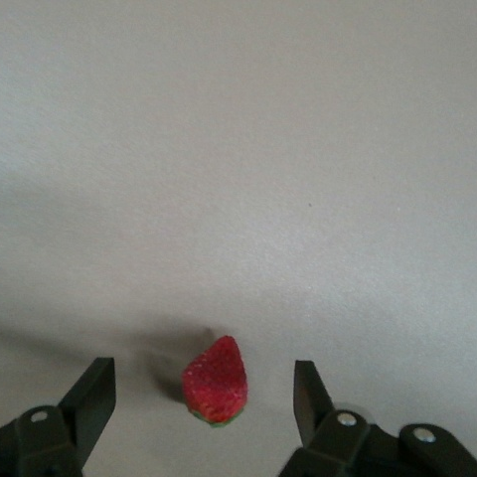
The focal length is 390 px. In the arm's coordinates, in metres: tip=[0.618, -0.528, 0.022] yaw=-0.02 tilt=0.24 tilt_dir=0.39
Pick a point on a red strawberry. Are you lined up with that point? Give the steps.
Red strawberry: pixel (216, 383)
Spot straight below the gripper: (204, 388)
Offset right in the picture ≈ 0.004 m
Offset up in the picture ≈ 0.003 m
Picture right, in the arm's axes = (cos(yaw), sin(yaw)) = (cos(-0.02), sin(-0.02)) = (1.000, -0.020)
Picture up, in the arm's axes = (-sin(yaw), cos(yaw)) = (0.020, 1.000)
Move = offset right × picture right + offset up × picture up = 0.004 × (1.000, -0.020) + 0.003 × (0.020, 1.000) = (0.004, 0.003) m
New position = tip + move = (0.618, -0.528) + (0.004, 0.003) = (0.622, -0.525) m
Length of the move = √(0.004² + 0.003²) = 0.005 m
Lined up (within 0.02 m)? 0.005 < 0.02, so yes
